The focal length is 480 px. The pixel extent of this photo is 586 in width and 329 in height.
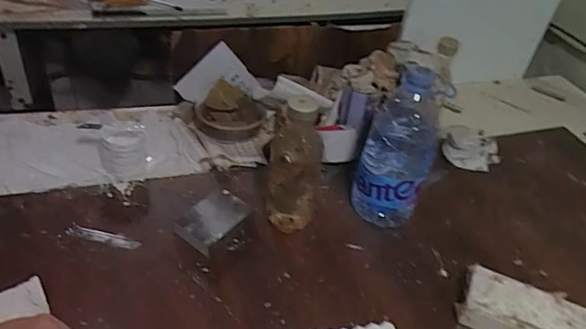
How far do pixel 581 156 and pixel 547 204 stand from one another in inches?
8.88

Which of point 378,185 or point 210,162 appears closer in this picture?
point 378,185

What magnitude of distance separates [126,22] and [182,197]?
1.132m

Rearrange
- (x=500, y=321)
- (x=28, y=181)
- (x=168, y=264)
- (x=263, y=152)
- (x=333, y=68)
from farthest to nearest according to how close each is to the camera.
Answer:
1. (x=333, y=68)
2. (x=263, y=152)
3. (x=28, y=181)
4. (x=168, y=264)
5. (x=500, y=321)

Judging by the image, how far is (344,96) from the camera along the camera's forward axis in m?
1.029

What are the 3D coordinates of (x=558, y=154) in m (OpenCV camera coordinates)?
(0.586, -0.023, 1.052)

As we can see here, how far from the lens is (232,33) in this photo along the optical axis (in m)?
1.234

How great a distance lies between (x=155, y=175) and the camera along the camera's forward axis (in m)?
0.872

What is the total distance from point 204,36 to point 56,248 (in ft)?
2.145

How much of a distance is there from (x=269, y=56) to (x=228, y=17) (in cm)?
87.0

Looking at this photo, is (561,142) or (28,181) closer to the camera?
(28,181)

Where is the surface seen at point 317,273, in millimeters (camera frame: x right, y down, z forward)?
(37, 160, 700)

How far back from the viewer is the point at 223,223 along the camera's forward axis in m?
0.733

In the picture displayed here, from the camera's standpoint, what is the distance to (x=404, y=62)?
1.044 metres

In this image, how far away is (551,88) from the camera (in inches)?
53.05

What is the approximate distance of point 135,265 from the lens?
2.253 feet

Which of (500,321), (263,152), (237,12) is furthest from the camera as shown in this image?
(237,12)

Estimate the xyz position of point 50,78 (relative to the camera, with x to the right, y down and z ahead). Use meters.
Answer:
(-1.114, -0.398, 2.192)

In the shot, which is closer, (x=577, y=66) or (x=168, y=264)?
(x=168, y=264)

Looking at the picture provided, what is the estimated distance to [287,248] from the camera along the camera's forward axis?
73.5cm

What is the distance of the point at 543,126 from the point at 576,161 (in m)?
0.190

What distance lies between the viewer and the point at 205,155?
0.913 meters

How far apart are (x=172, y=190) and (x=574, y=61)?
1.306 metres
